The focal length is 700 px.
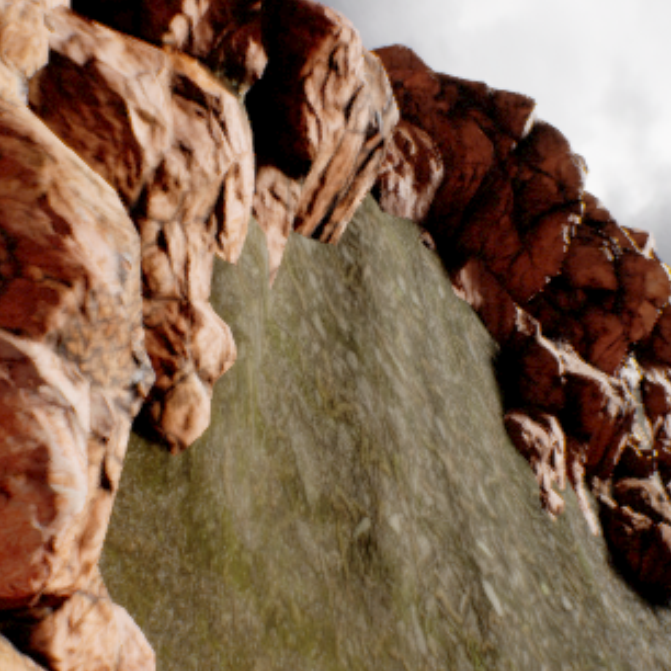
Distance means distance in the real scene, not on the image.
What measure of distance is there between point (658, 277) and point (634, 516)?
1992 cm

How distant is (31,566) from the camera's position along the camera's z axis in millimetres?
7017

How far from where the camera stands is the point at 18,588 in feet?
22.9

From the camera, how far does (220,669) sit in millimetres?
13357

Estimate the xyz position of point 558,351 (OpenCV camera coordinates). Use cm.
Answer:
(1480, 114, 4649)

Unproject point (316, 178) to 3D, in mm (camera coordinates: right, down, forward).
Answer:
(-588, -5068, 22957)

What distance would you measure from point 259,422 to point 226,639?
213 inches

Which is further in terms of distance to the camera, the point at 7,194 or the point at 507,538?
the point at 507,538

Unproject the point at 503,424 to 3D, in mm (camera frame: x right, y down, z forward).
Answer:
(9300, 4945, 38618)

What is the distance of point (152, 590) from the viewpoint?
489 inches

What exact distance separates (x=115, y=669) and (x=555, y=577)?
2733 cm

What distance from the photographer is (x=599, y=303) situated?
54.8 metres

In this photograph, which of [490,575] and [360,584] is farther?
[490,575]

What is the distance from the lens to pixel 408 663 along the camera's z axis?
20.1 metres

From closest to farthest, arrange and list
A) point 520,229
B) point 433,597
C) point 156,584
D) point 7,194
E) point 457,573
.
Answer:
1. point 7,194
2. point 156,584
3. point 433,597
4. point 457,573
5. point 520,229

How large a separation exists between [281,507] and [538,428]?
87.7ft

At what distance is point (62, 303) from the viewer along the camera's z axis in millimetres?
8378

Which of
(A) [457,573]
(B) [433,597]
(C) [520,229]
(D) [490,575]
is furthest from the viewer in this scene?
(C) [520,229]

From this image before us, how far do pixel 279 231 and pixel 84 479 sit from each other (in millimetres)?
14340

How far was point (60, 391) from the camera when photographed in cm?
801

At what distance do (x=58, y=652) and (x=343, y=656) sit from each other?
9.34 meters

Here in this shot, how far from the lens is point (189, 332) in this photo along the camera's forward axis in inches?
559

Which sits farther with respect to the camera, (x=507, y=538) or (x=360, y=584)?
(x=507, y=538)
